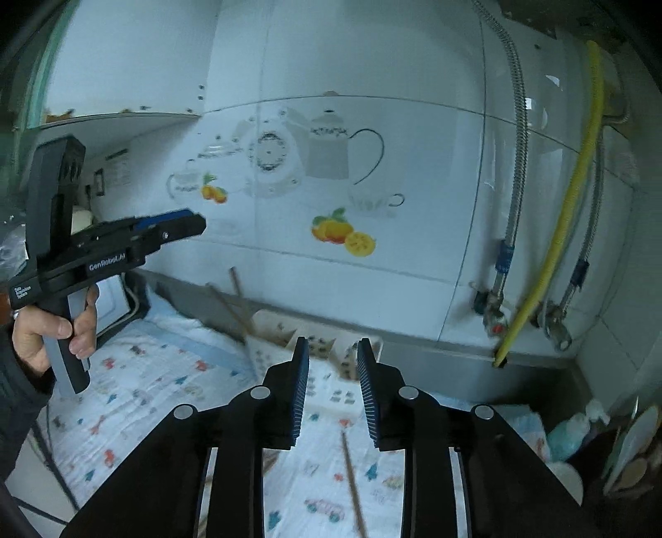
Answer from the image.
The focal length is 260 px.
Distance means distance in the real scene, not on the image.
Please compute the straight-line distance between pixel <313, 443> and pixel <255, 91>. Around 55.6 cm.
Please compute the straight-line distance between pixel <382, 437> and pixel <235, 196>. Around 42.2 cm.
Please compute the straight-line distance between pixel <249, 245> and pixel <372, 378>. Around 38.8 cm.
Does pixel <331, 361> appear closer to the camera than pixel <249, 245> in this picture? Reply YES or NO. YES.
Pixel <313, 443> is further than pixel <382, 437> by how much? It's 26.5 cm deeper.
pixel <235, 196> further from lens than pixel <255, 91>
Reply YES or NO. YES.
